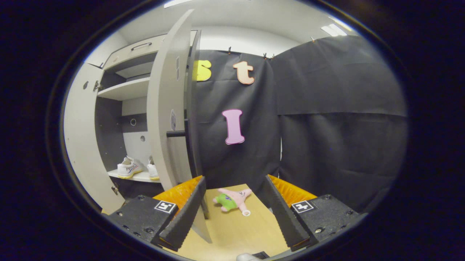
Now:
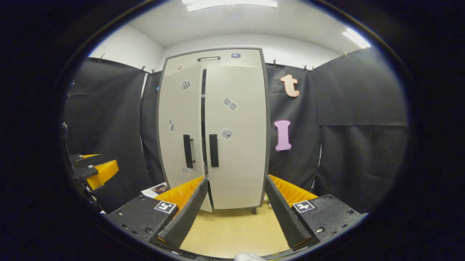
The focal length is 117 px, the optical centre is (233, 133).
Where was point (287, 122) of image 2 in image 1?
[238, 112]
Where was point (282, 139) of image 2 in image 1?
[232, 130]
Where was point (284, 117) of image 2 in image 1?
[235, 107]
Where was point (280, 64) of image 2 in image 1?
[236, 52]
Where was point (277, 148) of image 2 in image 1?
[228, 141]
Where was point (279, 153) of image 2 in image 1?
[231, 147]
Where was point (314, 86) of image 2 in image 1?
[273, 74]
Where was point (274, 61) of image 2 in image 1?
[229, 49]
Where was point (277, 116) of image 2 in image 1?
[227, 105]
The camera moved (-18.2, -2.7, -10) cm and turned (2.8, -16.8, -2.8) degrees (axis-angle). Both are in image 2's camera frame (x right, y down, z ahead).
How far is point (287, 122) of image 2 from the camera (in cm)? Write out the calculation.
Match in image 1: (238, 112)
Lens distortion: too large to triangulate
Depth: about 101.1 cm
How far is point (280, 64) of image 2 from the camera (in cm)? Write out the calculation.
Match in image 1: (236, 52)
Lens distortion: too large to triangulate
Depth: about 99.9 cm
